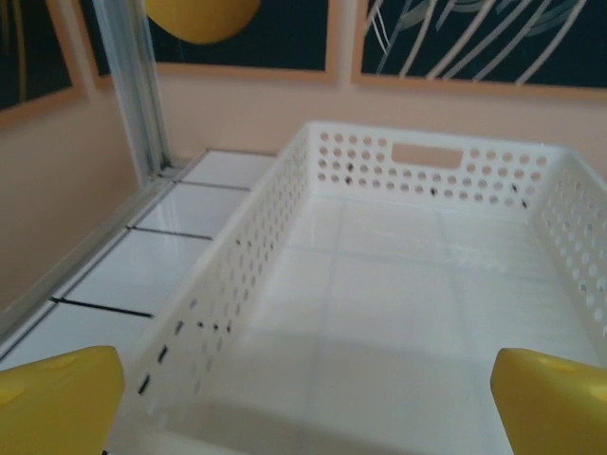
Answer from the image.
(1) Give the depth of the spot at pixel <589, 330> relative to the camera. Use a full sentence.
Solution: The spot at pixel <589, 330> is at a depth of 25.8 cm.
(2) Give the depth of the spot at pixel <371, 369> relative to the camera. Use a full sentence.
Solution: The spot at pixel <371, 369> is at a depth of 23.4 cm.
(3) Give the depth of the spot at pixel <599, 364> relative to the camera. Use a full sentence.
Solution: The spot at pixel <599, 364> is at a depth of 23.9 cm.
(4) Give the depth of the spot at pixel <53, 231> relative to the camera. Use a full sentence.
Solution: The spot at pixel <53, 231> is at a depth of 36.8 cm.
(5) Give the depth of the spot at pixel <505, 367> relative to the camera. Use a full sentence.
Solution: The spot at pixel <505, 367> is at a depth of 8.9 cm.
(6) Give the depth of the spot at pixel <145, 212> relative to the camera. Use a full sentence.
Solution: The spot at pixel <145, 212> is at a depth of 38.7 cm.
